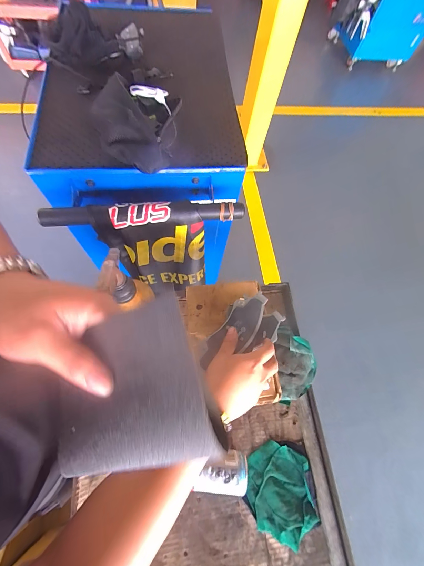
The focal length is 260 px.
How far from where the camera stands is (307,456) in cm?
48.4

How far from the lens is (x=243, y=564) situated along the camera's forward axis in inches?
17.05

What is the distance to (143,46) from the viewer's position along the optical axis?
2.267ft

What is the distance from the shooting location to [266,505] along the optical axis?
1.511 ft

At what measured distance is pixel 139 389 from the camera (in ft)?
0.585

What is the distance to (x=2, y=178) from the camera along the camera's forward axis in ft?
5.960

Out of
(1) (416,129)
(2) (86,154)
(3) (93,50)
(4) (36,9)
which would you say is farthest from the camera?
(1) (416,129)

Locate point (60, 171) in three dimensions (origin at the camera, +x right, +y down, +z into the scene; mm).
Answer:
(-309, -227, 521)

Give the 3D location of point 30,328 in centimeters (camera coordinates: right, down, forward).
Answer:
(-12.2, 3.1, 17.3)

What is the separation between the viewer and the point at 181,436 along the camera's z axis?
162 mm

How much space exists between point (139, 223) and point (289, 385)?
462mm

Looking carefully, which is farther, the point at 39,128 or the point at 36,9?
the point at 36,9

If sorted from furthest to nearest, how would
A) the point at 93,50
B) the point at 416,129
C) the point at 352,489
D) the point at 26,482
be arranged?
1. the point at 416,129
2. the point at 352,489
3. the point at 93,50
4. the point at 26,482

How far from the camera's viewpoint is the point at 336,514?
0.442 meters

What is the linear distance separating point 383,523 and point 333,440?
0.333m

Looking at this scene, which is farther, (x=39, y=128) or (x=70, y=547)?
(x=39, y=128)

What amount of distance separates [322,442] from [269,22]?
185.9 centimetres

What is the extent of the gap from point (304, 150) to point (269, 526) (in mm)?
2444

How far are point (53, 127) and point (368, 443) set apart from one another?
5.824ft

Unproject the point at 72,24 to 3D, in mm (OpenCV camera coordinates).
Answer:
(-314, -582, 578)

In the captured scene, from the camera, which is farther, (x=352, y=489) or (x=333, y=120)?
(x=333, y=120)

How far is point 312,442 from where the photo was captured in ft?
1.609

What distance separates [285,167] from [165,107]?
78.26 inches
